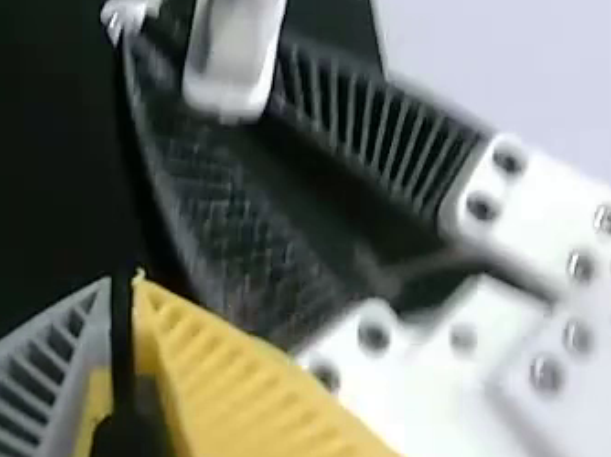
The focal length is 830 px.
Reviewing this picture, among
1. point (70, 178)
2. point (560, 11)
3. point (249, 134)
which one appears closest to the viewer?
point (249, 134)

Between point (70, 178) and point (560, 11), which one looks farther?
point (560, 11)

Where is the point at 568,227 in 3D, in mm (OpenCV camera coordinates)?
(45, -1, 155)

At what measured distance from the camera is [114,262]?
1.070ft

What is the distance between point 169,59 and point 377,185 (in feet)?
0.147

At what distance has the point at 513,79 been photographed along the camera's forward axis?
2.123 ft

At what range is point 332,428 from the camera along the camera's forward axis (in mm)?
97

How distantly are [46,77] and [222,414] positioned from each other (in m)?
0.239

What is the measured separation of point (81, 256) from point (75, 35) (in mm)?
93

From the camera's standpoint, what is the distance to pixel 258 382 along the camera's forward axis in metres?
0.105

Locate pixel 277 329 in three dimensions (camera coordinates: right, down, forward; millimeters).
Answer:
(-5, 16, 139)

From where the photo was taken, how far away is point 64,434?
0.094 m

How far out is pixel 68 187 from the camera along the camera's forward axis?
12.06 inches

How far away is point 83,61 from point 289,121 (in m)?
0.200

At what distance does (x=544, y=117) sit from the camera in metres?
0.643

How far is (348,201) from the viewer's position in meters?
0.158

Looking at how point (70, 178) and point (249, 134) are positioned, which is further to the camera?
point (70, 178)

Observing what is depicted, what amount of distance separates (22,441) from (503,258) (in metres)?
0.090

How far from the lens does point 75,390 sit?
0.100 meters

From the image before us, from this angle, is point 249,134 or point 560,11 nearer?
point 249,134

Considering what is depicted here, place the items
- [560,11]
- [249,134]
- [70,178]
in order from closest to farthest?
[249,134] < [70,178] < [560,11]

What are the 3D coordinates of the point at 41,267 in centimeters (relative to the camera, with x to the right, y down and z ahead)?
(-9.3, 1.4, 28.6)
